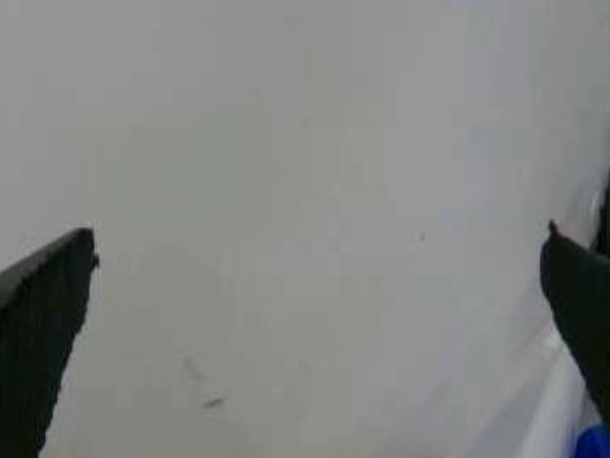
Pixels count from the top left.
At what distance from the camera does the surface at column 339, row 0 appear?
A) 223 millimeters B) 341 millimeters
B
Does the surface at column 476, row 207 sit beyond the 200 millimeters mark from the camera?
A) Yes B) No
A
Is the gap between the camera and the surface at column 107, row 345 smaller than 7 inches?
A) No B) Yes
A
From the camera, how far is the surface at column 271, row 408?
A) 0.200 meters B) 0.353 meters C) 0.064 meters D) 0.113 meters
B
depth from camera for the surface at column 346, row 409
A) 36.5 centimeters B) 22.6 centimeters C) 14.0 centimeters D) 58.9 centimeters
A
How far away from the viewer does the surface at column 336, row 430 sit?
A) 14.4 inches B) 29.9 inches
A
